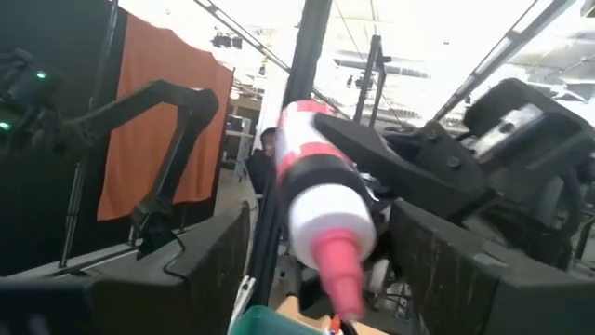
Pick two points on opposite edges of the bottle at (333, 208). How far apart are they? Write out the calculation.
True size ≈ 2.6 cm
Endpoints: (289, 219), (365, 201)
Size in pixels = √((365 − 289)² + (219 − 201)²) = 78 px
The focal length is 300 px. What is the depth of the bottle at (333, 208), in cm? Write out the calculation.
Distance = focal length × true size ÷ size in pixels = 300 × 2.6 ÷ 78 = 10.0 cm
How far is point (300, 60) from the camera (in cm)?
46.0
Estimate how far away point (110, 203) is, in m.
2.16
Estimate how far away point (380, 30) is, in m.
3.82
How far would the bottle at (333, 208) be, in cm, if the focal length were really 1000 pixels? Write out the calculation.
Distance = focal length × true size ÷ size in pixels = 1000 × 2.6 ÷ 78 = 33.3 cm
